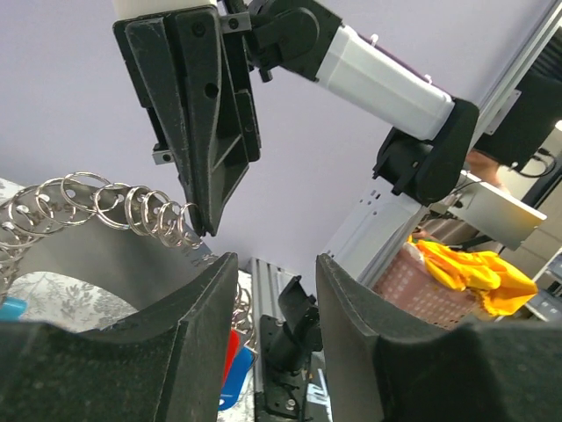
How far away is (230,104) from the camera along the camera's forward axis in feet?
0.722

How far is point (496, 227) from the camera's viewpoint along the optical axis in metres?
1.013

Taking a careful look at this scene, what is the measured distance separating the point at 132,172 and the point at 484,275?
2.774ft

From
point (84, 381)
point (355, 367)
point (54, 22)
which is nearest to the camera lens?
point (84, 381)

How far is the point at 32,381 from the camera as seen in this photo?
32mm

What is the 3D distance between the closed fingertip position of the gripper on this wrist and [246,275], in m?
0.626

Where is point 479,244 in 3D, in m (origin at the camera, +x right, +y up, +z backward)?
(0.761, -0.113, -1.310)

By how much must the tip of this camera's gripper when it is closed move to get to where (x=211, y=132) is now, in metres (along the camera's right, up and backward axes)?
(-0.037, 0.065, -0.043)

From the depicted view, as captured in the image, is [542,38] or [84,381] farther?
[542,38]

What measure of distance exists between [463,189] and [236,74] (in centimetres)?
97.8

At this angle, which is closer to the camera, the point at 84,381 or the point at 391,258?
the point at 84,381

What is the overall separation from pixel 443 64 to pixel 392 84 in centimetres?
46.8

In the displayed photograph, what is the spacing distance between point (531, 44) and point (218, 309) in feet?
2.887

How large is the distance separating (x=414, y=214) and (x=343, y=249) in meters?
0.102

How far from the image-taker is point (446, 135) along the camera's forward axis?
388 mm

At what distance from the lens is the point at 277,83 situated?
0.694 meters

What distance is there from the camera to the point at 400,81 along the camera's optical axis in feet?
1.142

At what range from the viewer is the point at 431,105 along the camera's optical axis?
14.79 inches

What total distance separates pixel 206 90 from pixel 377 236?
0.321 meters

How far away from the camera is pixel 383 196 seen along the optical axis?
44.1cm

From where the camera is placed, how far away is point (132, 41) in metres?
0.186

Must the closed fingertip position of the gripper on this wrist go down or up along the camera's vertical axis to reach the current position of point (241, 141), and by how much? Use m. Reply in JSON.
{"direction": "up", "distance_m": 0.070}

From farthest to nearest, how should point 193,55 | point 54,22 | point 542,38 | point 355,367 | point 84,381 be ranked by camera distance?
1. point 542,38
2. point 54,22
3. point 193,55
4. point 355,367
5. point 84,381

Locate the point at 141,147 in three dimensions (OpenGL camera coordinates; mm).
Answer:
(-297, 144, -716)

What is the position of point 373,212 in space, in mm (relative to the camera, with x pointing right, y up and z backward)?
(118, 4, -446)

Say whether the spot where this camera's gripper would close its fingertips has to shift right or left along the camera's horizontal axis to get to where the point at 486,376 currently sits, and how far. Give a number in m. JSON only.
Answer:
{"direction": "right", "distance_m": 0.023}

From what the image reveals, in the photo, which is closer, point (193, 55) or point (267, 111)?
point (193, 55)
